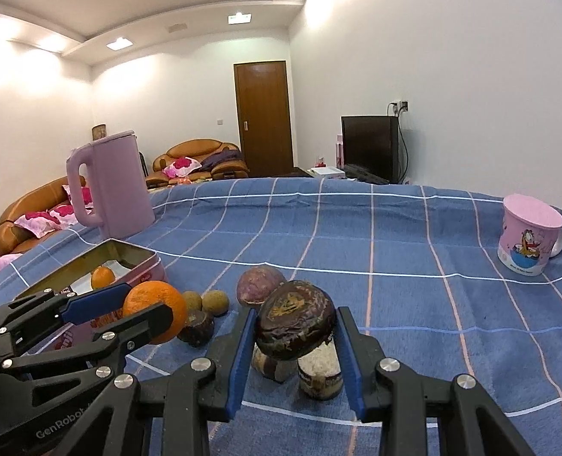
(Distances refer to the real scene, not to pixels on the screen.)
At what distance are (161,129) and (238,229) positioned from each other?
4.272 metres

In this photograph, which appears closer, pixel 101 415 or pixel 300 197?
pixel 101 415

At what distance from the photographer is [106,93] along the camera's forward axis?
341.0 centimetres

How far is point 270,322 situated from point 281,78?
4.702m

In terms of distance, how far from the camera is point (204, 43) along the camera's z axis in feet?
11.549

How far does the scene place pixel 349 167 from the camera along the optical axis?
7.028ft

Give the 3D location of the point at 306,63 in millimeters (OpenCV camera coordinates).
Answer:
(327, -2329, 3179)

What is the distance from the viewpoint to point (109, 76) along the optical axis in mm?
3305

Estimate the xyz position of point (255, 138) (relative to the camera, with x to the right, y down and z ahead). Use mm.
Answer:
(-436, -1525, 4293)

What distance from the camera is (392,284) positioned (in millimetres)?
266

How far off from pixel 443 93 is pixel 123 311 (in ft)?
5.086

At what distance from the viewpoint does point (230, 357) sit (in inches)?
3.14

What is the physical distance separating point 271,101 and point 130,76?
255.0 cm

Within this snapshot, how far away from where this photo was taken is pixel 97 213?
45.4cm

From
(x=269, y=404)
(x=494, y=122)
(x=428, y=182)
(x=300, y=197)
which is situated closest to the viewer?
(x=269, y=404)

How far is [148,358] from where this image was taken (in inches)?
7.61

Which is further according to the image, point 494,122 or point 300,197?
point 494,122

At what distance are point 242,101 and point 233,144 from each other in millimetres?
776

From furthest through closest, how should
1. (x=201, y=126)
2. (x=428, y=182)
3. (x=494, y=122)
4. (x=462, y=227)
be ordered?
1. (x=201, y=126)
2. (x=428, y=182)
3. (x=494, y=122)
4. (x=462, y=227)

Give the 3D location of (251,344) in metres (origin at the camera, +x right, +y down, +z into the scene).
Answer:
(-0.013, 0.048, 0.100)

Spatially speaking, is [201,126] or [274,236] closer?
[274,236]

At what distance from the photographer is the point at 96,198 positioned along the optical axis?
0.444 metres

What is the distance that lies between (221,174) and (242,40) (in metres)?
2.545
